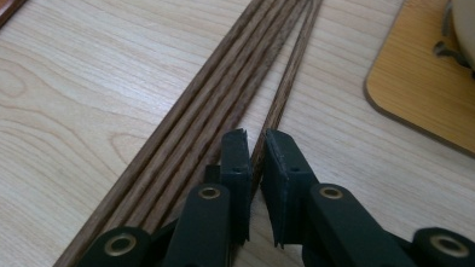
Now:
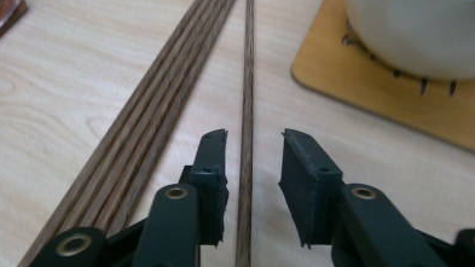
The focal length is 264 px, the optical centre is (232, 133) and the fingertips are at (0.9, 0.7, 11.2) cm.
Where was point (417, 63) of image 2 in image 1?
out of view
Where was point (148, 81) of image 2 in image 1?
[191, 94]
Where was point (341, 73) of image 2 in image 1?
[431, 95]
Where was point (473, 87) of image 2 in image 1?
out of view
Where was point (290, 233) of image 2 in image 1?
out of view
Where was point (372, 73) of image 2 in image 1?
[474, 98]
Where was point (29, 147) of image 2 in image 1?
[42, 167]
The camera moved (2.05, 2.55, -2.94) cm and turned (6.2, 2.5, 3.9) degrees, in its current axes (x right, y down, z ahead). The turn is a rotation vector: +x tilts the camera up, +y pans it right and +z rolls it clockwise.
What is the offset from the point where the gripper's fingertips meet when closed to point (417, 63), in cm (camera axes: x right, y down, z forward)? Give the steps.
Match in image 1: out of view, so can't triangulate
Depth by eye ≈ 12.5 cm
Right of the camera ≈ 8.9 cm
Down from the camera ≈ -3.4 cm
Offset = (right, down, depth) − fingertips = (8.9, -3.4, 12.5) − (0.9, 0.7, 11.2) = (8.0, -4.1, 1.3) cm
Is that point where the fingertips would close? no
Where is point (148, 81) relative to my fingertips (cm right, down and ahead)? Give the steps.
Match in image 1: (191, 94)
Lens distortion: small
Corrected for the turn = (191, 94) rotated by (-6.2, -2.5, -3.9) degrees = (178, 126)
Parallax in y = 126 − 81 = 45 px
Pixels from centre = 126 − 133 = -7 px
Depth = (focal length × move down − pixels from centre × move ahead) ÷ parallax = (264 × 2.55 − (-7) × (-2.94)) ÷ 45 = (673.2 − 20.58) ÷ 45 = 652.62 ÷ 45 = 14.5 cm
Right of the camera = (x − centre x) × depth ÷ focal length = (148 − 232) × 14.5 ÷ 264 = -4.6 cm
Down from the camera = (y − centre y) × depth ÷ focal length = (81 − 133) × 14.5 ÷ 264 = -2.9 cm
Offset = (right, down, depth) − fingertips = (-4.6, -2.9, 14.5) − (0.9, 0.7, 11.2) = (-5.5, -3.6, 3.3) cm
Is that point where the fingertips would close? no
